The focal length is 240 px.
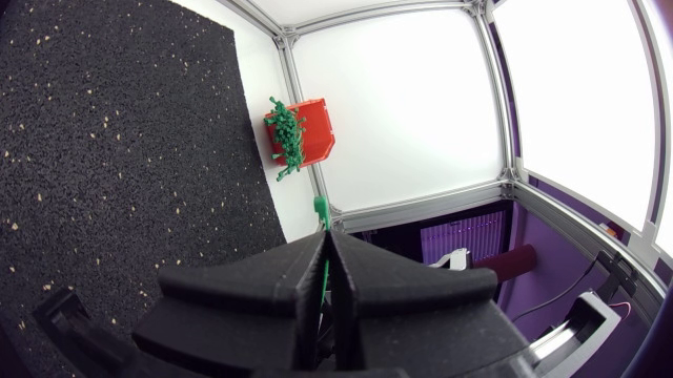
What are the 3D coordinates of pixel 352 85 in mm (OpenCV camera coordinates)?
(91, -296, 783)

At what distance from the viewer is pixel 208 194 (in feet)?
0.976

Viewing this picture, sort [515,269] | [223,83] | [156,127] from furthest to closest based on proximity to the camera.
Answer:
[515,269]
[223,83]
[156,127]

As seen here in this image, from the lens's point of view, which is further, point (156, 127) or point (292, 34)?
point (292, 34)

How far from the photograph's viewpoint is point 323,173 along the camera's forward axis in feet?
2.874

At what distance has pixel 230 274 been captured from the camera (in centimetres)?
4.4

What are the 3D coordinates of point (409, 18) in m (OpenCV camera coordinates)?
(0.296, -0.546, 0.686)

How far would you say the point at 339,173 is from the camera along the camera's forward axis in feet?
2.845

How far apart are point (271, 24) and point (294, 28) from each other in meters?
0.128

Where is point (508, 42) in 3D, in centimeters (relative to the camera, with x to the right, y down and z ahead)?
(61.1, -43.3, 53.7)

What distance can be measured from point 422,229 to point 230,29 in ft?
9.036

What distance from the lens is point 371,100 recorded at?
0.785 metres

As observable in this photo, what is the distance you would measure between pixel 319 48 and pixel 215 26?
1.572 ft

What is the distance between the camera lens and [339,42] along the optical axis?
29.60 inches

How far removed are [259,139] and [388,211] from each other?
53.8 centimetres

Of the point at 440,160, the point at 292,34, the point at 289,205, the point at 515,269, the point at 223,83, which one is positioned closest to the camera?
the point at 223,83

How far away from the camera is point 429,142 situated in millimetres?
786

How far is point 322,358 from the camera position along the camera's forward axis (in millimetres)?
232

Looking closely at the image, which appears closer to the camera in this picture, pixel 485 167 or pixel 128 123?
pixel 128 123

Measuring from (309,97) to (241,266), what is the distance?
818mm

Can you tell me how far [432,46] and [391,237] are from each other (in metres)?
1.683

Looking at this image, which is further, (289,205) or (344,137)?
(344,137)

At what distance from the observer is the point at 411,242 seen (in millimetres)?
1978
